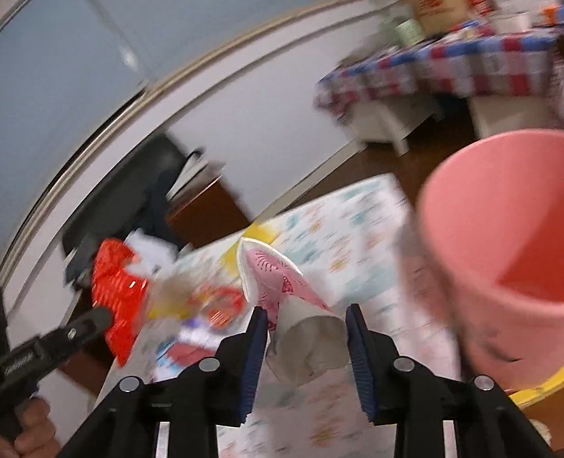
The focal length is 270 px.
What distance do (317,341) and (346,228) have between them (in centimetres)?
22.5

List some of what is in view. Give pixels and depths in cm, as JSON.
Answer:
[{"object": "pink paper cup", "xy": [291, 305], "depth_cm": 11.1}, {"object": "checked side table", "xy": [460, 64], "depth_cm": 65.2}]

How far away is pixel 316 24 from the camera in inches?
50.41

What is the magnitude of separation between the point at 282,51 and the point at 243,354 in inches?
63.33

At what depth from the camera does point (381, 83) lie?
105.3 centimetres

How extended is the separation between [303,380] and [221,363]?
0.05 metres

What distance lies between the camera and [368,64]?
1.04m

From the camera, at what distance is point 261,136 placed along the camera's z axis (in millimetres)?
1443

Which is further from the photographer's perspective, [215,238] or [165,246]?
[165,246]

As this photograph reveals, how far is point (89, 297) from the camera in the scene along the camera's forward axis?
85.5 cm

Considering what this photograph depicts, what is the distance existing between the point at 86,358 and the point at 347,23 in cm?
214.6

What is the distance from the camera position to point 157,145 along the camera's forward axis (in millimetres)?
1098

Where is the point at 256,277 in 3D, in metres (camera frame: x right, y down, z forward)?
(-0.015, 0.028, 0.156)

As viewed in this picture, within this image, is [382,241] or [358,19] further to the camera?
[358,19]

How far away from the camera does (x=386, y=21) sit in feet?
3.32

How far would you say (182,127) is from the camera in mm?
1263

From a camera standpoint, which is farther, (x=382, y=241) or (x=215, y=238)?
(x=215, y=238)

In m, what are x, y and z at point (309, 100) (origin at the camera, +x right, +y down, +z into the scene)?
(0.147, -0.751, 1.470)
